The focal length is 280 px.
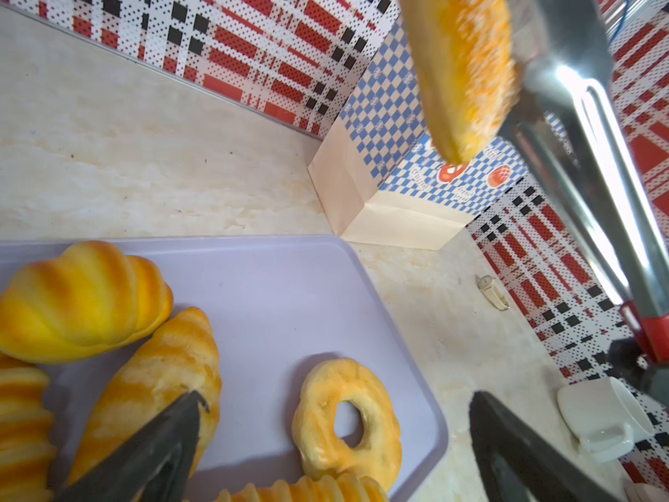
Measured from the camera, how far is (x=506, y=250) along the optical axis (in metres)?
0.747

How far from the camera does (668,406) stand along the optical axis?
0.485ft

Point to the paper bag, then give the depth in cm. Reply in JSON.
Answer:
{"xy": [379, 113], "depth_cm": 36.3}

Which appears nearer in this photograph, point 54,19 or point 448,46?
point 448,46

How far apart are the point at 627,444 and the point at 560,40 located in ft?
1.814

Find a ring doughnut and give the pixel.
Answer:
[345,417]

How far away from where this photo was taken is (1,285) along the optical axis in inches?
7.29

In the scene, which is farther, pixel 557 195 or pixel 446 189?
pixel 446 189

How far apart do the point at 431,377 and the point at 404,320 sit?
2.89 inches

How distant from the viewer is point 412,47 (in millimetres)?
142

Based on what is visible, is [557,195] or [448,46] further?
[557,195]

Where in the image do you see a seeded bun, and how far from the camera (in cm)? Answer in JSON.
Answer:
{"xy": [466, 78], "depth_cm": 13.0}

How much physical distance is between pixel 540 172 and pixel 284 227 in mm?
279

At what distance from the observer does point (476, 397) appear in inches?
3.67

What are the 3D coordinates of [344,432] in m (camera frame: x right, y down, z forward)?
(0.009, 0.151, 0.253)

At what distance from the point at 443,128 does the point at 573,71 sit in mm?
56

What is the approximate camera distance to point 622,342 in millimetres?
171

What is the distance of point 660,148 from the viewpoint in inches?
21.48

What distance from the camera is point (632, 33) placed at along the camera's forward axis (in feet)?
1.938

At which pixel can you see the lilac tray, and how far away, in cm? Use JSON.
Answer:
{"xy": [297, 295], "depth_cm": 31.4}

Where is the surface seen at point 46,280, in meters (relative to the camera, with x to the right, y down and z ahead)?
(-0.158, 0.015, 0.155)
